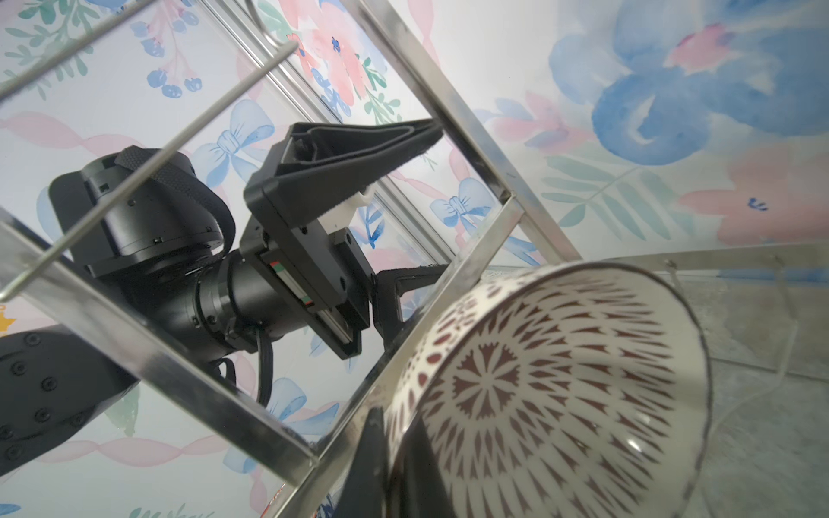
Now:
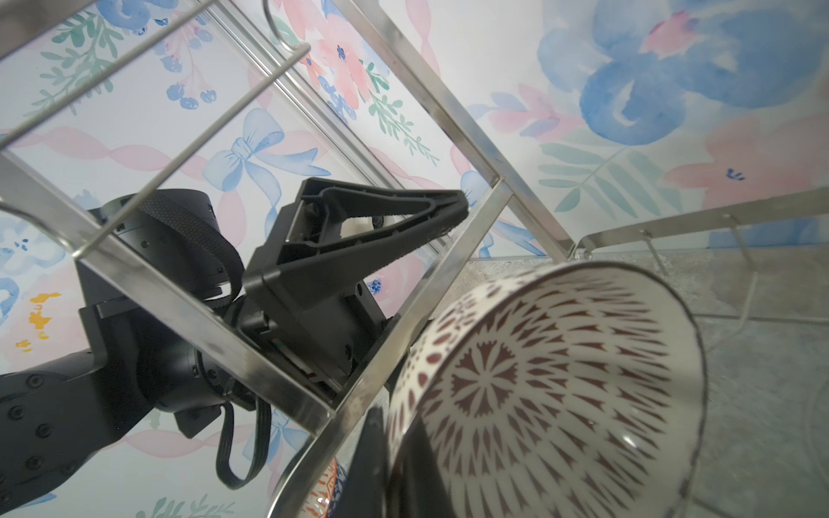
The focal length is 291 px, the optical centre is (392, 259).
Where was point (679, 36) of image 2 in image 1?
[711, 52]
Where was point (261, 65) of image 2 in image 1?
[251, 54]
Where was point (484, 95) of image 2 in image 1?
[488, 100]
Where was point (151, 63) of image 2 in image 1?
[129, 44]
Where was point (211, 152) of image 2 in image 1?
[195, 144]
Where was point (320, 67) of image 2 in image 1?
[314, 58]
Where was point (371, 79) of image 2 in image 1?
[368, 75]
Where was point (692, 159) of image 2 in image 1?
[711, 184]
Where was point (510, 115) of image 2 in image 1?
[515, 124]
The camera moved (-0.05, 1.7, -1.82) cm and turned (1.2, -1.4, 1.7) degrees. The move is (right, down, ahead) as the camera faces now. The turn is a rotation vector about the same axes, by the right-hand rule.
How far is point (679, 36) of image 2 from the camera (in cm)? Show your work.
Match in image 1: (711, 52)
Lens distortion: small, but non-square pixels can throw off triangulation
Depth by eye ≈ 15.9 cm
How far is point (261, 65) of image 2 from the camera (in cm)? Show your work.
Match in image 1: (251, 54)
Lens distortion: small, but non-square pixels can throw off triangulation
Depth by eye ≈ 46.3 cm
